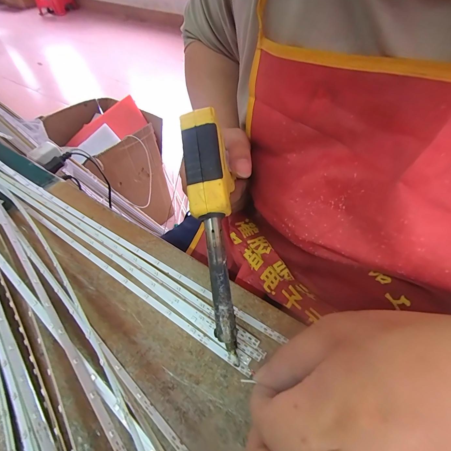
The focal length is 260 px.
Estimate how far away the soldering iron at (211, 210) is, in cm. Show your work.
Edges: (205, 108), (231, 360)
Physical span across the line of sight ~ 18.2 cm
Apparent span = sqrt((231 - 205)**2 + (360 - 108)**2) = 253 px
Distance from the camera = focal length * physical span / apparent span = 260 * 18.2 / 253 = 18.7 cm
